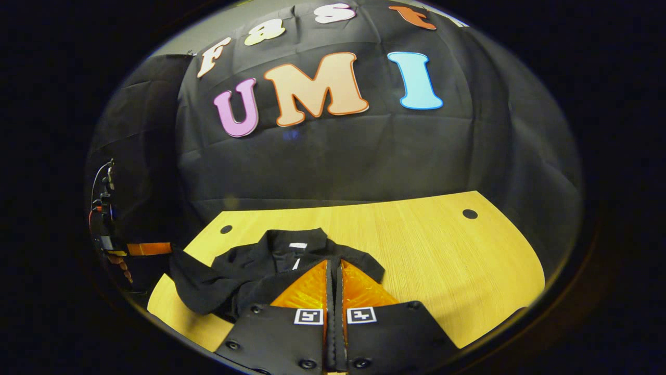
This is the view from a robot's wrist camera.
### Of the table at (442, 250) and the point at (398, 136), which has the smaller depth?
table at (442, 250)

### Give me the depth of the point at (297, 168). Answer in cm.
70.5

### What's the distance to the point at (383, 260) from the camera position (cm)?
34.9

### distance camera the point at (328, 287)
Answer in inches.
3.9

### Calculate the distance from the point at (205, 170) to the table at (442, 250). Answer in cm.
113.8

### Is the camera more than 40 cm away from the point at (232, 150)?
yep

